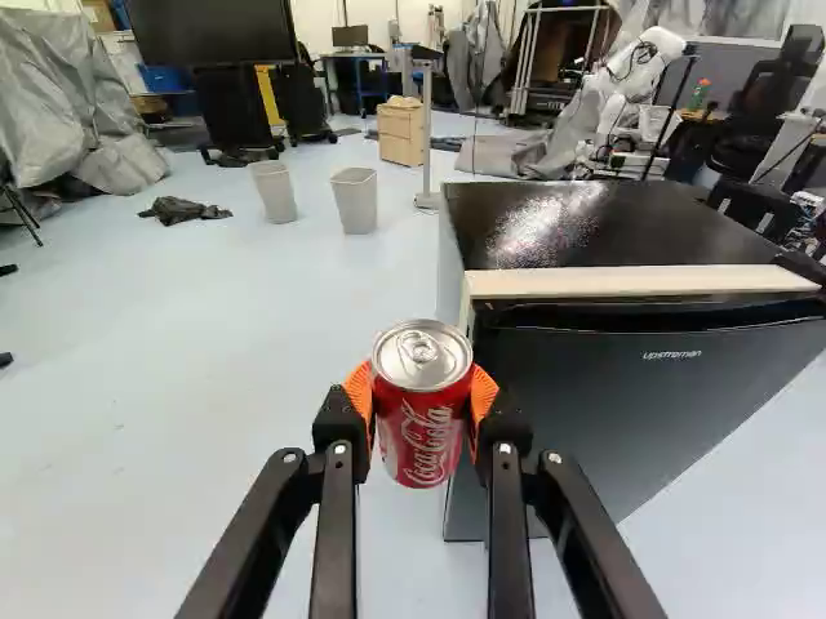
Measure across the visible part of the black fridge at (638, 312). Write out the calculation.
Physical size ≈ 54.3 cm
Opposite edges: (531, 183), (735, 427)
Size in pixels = √((735 − 531)² + (427 − 183)²) = 318 px
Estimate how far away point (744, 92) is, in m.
1.794
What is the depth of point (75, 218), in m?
2.446
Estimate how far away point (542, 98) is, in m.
4.827
